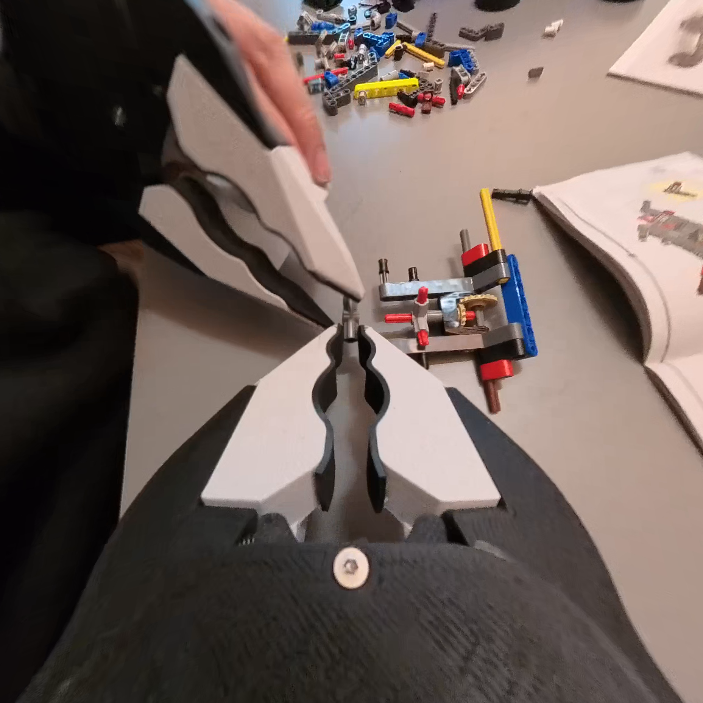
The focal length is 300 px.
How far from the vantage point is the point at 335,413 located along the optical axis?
16.2 centimetres

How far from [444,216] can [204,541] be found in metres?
0.217

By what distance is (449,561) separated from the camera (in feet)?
0.164

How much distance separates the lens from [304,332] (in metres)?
0.184

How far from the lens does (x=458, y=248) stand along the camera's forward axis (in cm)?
19.5

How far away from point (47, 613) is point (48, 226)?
0.239 meters

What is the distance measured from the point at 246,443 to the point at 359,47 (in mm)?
381

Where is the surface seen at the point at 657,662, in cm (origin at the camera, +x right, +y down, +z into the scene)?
(11.0, 11.2, 10.8)

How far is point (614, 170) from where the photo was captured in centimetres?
20.1

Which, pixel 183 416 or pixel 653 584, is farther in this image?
pixel 183 416

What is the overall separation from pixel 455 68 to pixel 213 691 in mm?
375

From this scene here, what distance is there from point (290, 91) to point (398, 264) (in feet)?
0.333

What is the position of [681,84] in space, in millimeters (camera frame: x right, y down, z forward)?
(241, -195, 227)

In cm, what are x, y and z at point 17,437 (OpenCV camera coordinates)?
(-15.4, 4.0, 14.0)

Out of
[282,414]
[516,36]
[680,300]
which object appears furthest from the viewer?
[516,36]

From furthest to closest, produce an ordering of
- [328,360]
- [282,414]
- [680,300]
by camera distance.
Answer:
1. [680,300]
2. [328,360]
3. [282,414]

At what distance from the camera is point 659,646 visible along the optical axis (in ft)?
0.361

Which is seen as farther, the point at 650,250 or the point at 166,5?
the point at 650,250

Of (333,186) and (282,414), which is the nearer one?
(282,414)

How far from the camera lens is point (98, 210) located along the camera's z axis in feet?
0.774

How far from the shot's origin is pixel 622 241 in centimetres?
15.9

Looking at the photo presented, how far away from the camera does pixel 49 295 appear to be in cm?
18.3

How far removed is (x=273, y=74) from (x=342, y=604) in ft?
0.582
